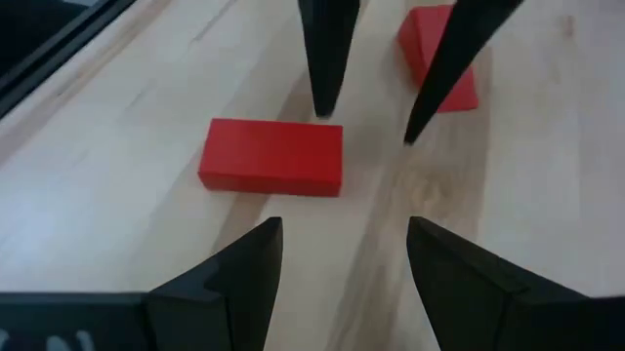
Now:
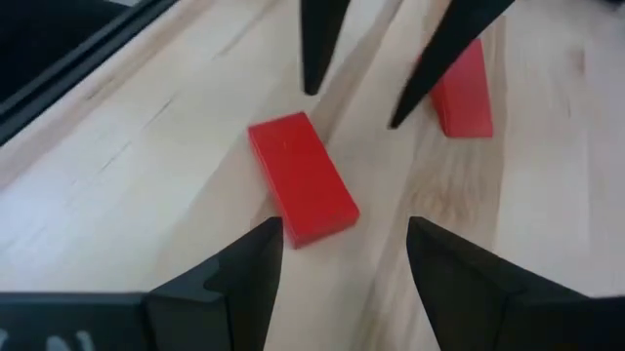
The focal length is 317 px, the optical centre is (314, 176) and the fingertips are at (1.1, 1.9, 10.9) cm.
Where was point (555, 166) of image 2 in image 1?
[543, 136]
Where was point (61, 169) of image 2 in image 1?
[30, 168]
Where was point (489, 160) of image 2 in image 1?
[474, 133]
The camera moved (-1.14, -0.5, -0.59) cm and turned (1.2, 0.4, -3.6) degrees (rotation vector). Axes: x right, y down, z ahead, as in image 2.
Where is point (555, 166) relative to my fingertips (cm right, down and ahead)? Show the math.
Match in image 1: (543, 136)
Lens distortion: small
With the camera's turn undone = (543, 136) rotated by (-1.2, -0.4, 3.6) degrees = (541, 157)
Shift in x = 541 - 555 = -14 px
Pixels from centre = 541 - 314 = 227 px
Depth = (focal length * move right - pixels from centre * move ahead) / shift = (317 * (-1.14) - 227 * (-0.59)) / (-14) = (-361.38 - (-133.93)) / (-14) = -227.45 / (-14) = 16.2 cm
Right of the camera ≈ 12.5 cm
Down from the camera ≈ -0.6 cm
Offset = (right, down, depth) - fingertips = (12.5, -0.6, 16.2) - (1.1, 1.9, 10.9) = (11.4, -2.5, 5.3) cm
Between the fingers? no
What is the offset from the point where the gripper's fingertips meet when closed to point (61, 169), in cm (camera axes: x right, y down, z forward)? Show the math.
Match in image 1: (30, 168)
Lens distortion: small
With the camera's turn undone = (30, 168) rotated by (-1.2, -0.4, 3.6) degrees = (27, 157)
Shift in x = 27 - 61 = -34 px
Pixels from centre = 27 - 314 = -287 px
Depth = (focal length * move right - pixels from centre * move ahead) / shift = (317 * (-1.14) - (-287) * (-0.59)) / (-34) = (-361.38 - 169.33) / (-34) = -530.71 / (-34) = 15.6 cm
Right of the camera ≈ -12.7 cm
Down from the camera ≈ -0.4 cm
Offset = (right, down, depth) - fingertips = (-12.7, -0.4, 15.6) - (1.1, 1.9, 10.9) = (-13.8, -2.3, 4.7) cm
Between the fingers? no
